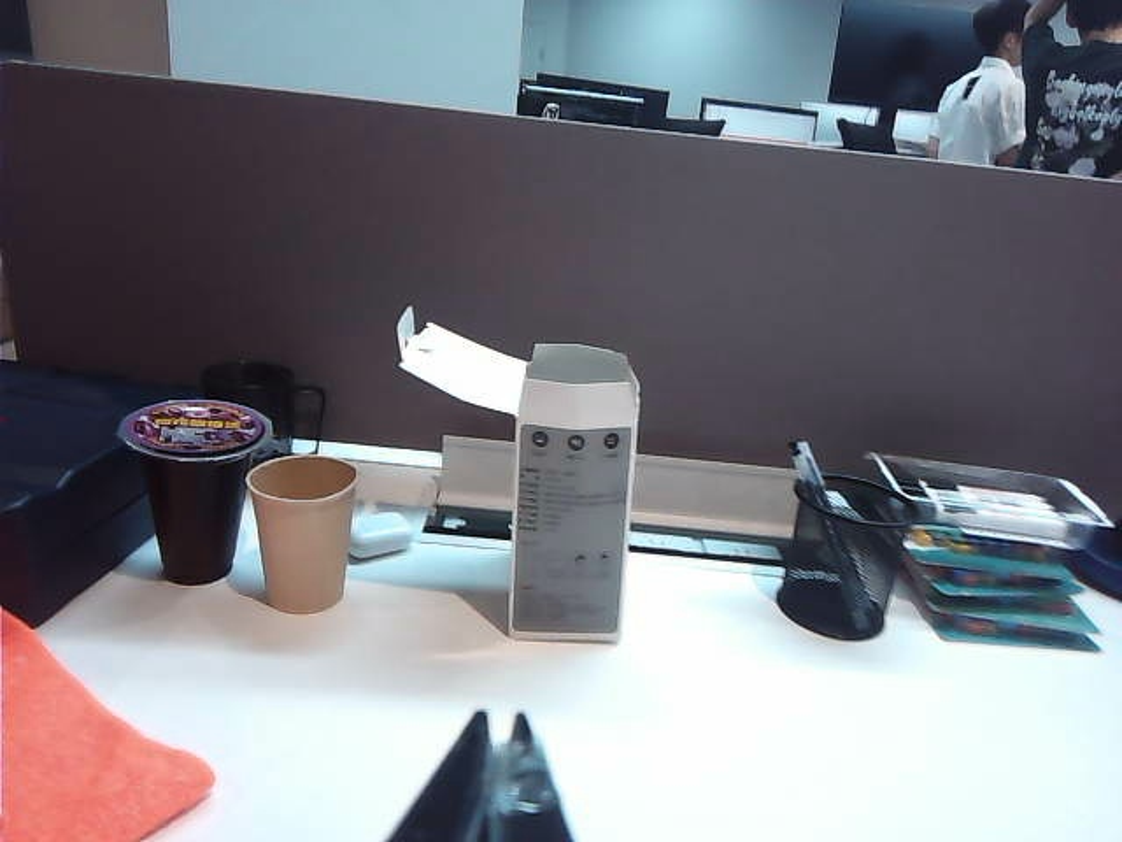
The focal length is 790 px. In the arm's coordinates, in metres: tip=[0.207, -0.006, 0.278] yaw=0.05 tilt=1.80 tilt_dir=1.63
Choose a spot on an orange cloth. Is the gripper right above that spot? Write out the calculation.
Orange cloth: pixel (71, 746)
Spot straight below the gripper: below the image
Offset right in the image: about -0.239 m
Offset up in the image: about 0.270 m
Image right, in the arm's axes = (cos(yaw), sin(yaw)) = (cos(0.05), sin(0.05)) = (0.999, 0.050)
Image up, in the arm's axes = (-sin(yaw), cos(yaw)) = (-0.050, 0.999)
Move = offset right * image right + offset up * image up = -0.239 * (0.999, 0.050) + 0.270 * (-0.050, 0.999) = (-0.252, 0.258) m
New position = tip + move = (0.207, -0.006) + (-0.252, 0.258) = (-0.045, 0.252) m
Length of the move = sqrt((-0.252)^2 + 0.258^2) = 0.361 m
Lined up (within 0.02 m)? 0.361 >= 0.02, so no
